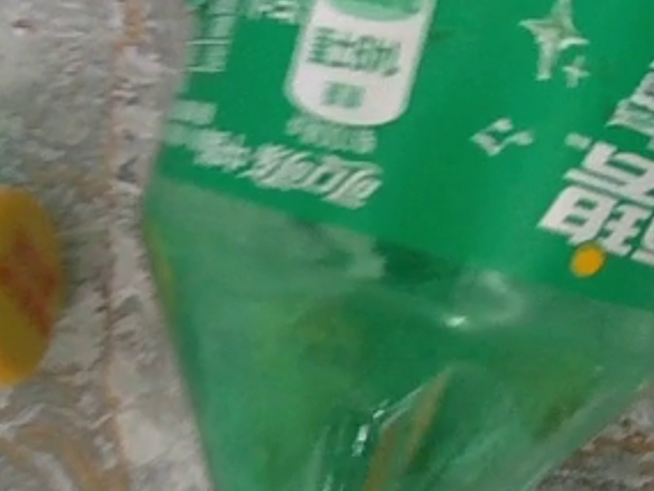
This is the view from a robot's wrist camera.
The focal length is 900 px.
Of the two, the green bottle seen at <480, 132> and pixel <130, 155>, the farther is pixel <130, 155>.
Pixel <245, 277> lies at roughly 8.4 centimeters from the camera.
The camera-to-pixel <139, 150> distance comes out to 15.0 centimeters.
